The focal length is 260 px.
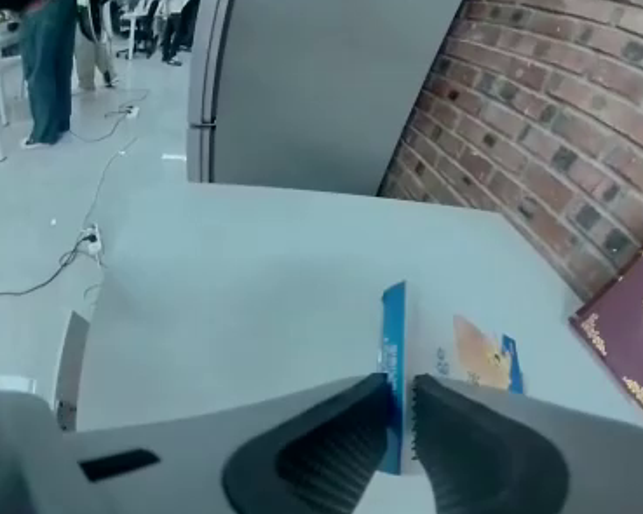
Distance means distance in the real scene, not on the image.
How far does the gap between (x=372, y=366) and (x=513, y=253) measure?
328mm

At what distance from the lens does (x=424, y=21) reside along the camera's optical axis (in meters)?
0.449

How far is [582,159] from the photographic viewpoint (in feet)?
0.904

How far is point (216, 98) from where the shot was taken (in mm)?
520

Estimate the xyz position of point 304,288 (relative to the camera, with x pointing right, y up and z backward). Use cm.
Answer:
(-1.5, -2.7, -23.2)

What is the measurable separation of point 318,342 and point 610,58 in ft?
1.971

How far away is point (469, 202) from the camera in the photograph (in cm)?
53.4

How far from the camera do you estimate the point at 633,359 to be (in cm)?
15.5

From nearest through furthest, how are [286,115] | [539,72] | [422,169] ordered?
1. [539,72]
2. [286,115]
3. [422,169]

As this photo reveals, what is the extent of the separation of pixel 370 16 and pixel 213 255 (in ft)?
1.904

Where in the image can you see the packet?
[478, 354]

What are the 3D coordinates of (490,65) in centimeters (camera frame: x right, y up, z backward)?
(36.1, 45.1, -42.9)

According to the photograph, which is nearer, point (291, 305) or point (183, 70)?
point (291, 305)

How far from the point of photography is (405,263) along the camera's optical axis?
11.00 inches

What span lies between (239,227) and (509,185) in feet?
1.634

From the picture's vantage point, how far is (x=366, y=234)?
0.305 m

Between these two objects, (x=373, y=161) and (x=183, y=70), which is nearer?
(x=373, y=161)

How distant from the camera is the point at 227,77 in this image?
0.495 meters
